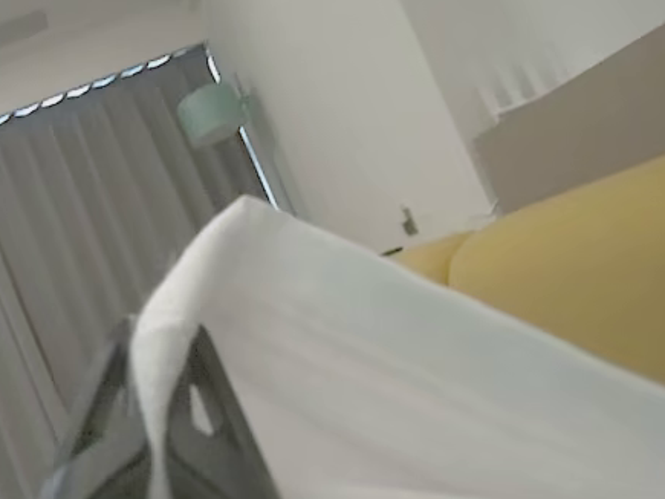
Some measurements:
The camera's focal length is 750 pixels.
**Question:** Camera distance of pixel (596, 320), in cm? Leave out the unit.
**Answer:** 131.2

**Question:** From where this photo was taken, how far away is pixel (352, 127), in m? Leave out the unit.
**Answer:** 2.691

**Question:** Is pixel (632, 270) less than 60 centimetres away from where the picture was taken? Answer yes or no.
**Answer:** no

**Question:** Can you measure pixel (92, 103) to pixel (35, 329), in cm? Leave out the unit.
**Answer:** 121.2

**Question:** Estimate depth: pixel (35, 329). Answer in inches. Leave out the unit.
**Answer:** 136.6

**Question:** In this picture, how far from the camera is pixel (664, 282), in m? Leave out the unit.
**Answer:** 1.151

